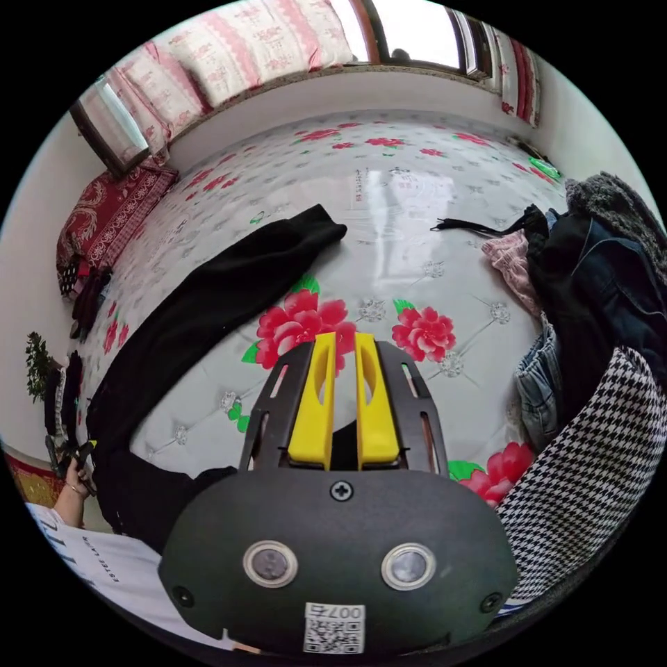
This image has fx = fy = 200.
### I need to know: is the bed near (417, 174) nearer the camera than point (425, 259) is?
no

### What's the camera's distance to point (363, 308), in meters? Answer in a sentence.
Point (363, 308) sits 0.281 m from the camera.

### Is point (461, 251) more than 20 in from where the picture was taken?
no

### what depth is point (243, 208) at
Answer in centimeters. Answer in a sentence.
In this image, the depth of point (243, 208) is roughly 46.9 cm.

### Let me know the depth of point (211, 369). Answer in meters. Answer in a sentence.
Point (211, 369) sits 0.292 m from the camera.

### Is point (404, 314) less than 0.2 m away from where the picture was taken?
no

